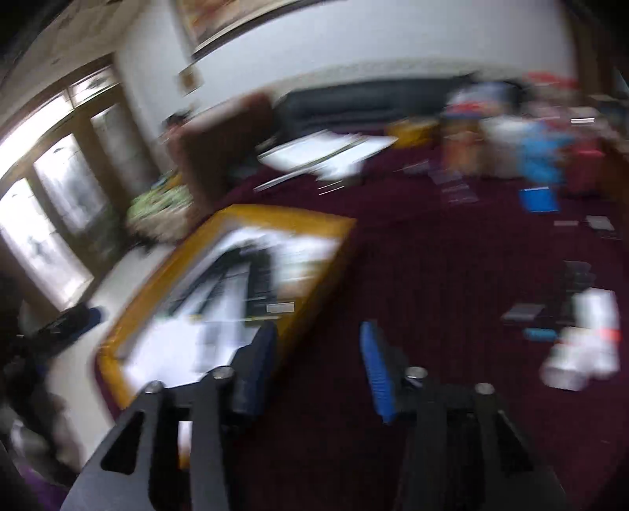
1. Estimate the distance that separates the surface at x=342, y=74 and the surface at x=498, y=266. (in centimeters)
approx. 171.0 centimeters
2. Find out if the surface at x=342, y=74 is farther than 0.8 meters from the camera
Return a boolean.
true
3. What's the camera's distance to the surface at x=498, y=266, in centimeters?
approx. 22.6 centimeters
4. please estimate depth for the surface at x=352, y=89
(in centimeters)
approx. 119.9 centimeters
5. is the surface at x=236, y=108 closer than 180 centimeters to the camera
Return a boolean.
true
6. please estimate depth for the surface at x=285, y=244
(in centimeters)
approx. 33.3 centimeters
